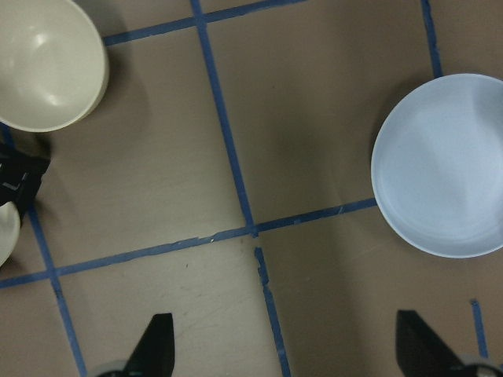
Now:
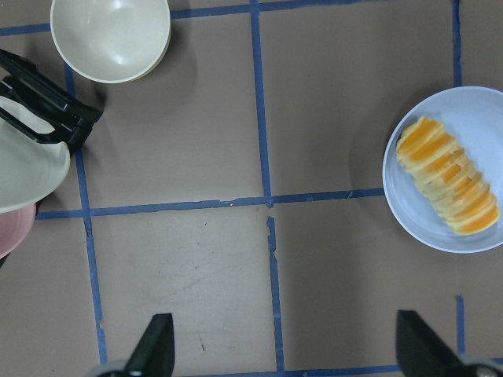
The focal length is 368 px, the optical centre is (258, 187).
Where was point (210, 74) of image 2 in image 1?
[163, 101]
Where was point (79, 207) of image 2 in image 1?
[43, 269]
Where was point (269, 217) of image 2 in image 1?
[255, 248]
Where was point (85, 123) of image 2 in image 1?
[31, 177]
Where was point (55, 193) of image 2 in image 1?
[13, 258]
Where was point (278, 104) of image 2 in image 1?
[245, 123]
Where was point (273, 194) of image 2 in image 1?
[256, 222]
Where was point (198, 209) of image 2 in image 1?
[175, 251]
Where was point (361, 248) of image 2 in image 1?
[361, 266]
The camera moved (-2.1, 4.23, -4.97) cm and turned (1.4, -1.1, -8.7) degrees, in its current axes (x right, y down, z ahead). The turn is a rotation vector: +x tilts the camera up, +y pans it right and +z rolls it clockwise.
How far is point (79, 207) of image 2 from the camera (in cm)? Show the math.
Match in image 1: (43, 269)
Lens distortion: small
Without the rotation = (43, 269) rotated by (-1.4, 1.1, 8.7) degrees = (41, 245)
Parallax in x = 41 - 79 = -38 px
Pixels from centre = 41 - 258 = -217 px
Depth = (focal length · move right - pixels from centre · move ahead) / parallax = (368 · (-2.1) - (-217) · (-4.97)) / (-38) = (-772.8 - 1078.49) / (-38) = -1851.29 / (-38) = 48.7 cm
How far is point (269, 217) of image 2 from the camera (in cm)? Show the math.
Match in image 1: (255, 248)
Lens distortion: small
Without the rotation = (255, 248) rotated by (-1.4, 1.1, 8.7) degrees = (252, 257)
Parallax in y = 257 - 217 = 40 px
Pixels from centre = 257 - 187 = 70 px
Depth = (focal length · move down - pixels from centre · move ahead) / parallax = (368 · 4.23 - 70 · (-4.97)) / 40 = (1556.64 - (-347.9)) / 40 = 1904.54 / 40 = 47.6 cm
